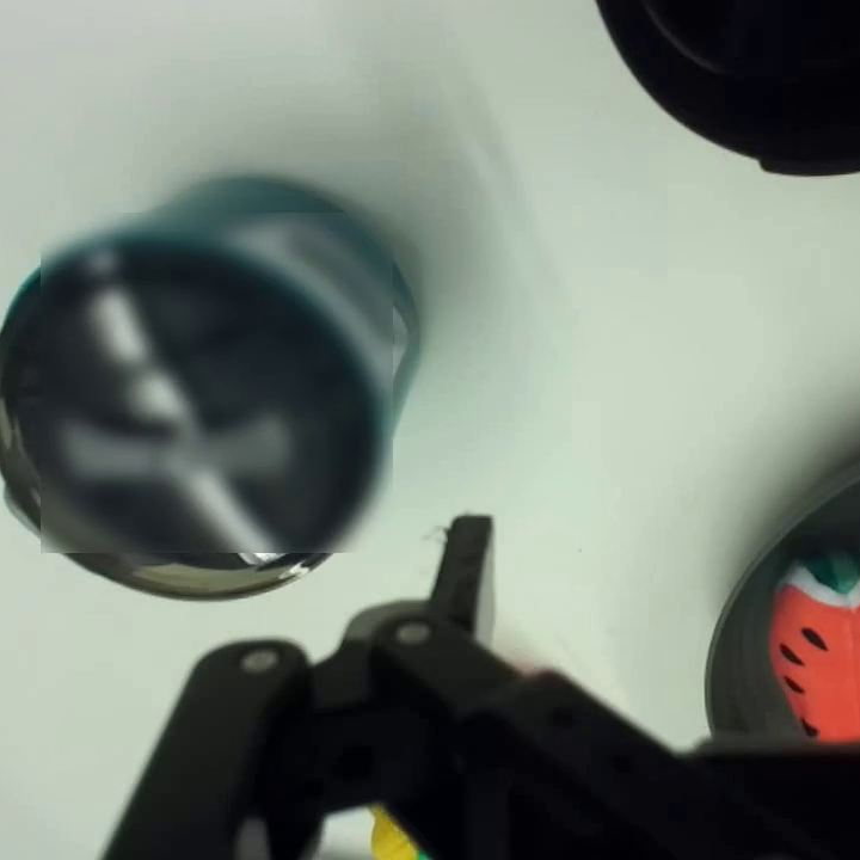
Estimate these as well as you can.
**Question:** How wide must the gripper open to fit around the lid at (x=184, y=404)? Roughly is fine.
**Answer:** It measures about 109 millimetres.

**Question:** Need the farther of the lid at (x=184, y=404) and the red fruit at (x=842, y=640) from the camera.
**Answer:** The red fruit, I'd say.

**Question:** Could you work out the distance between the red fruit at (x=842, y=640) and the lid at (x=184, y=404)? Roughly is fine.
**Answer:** 237 millimetres or so.

